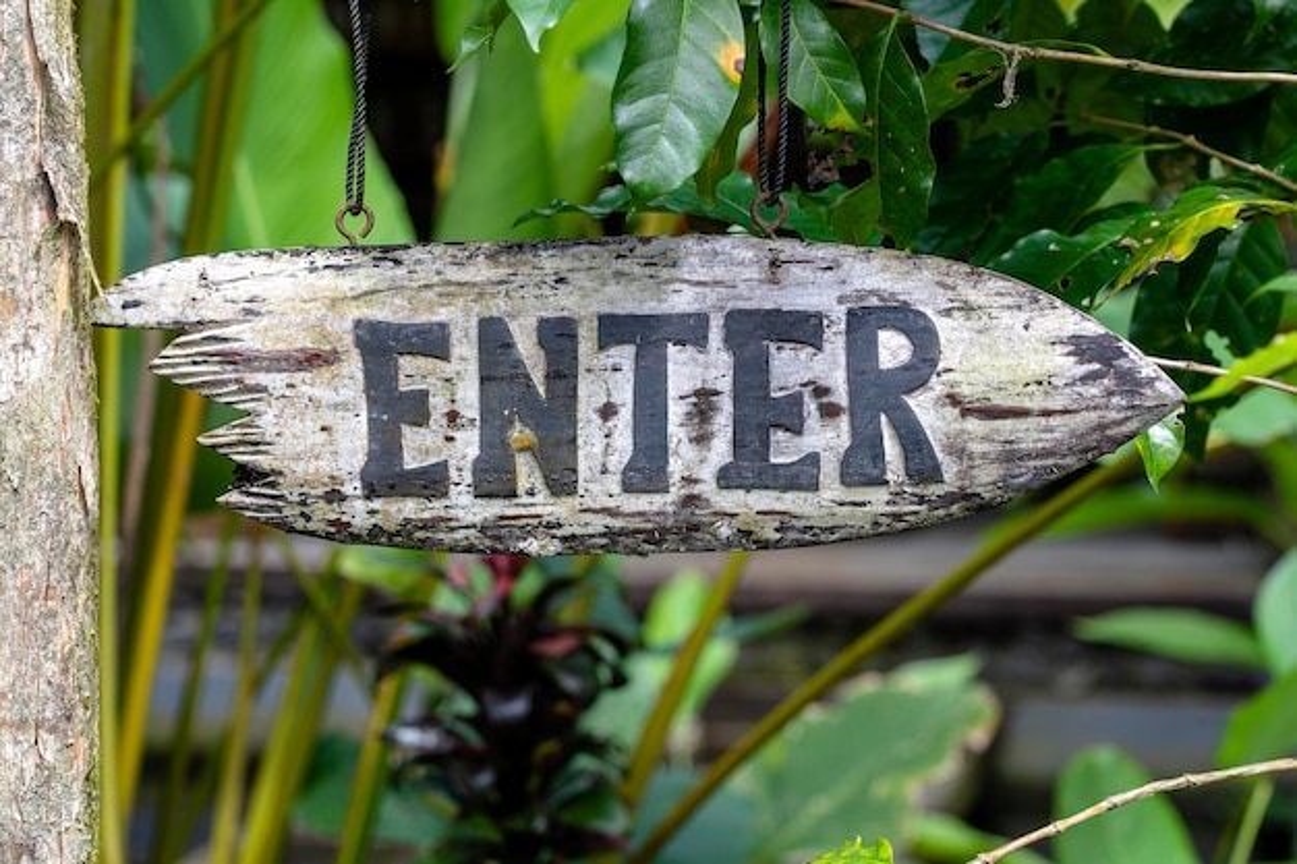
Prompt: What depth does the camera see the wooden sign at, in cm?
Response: The depth is 95.6 centimeters.

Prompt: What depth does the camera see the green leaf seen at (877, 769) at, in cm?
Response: The depth is 160.9 centimeters.

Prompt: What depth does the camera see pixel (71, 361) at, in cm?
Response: The depth is 95.2 centimeters.

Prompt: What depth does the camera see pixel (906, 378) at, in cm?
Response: The depth is 95.5 centimeters.

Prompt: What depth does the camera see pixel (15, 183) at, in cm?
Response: The depth is 94.1 centimeters.

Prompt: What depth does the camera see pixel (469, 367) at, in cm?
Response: The depth is 95.9 centimeters.

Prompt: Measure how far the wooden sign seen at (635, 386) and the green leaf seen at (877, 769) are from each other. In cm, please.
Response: That's roughly 72.6 centimeters.

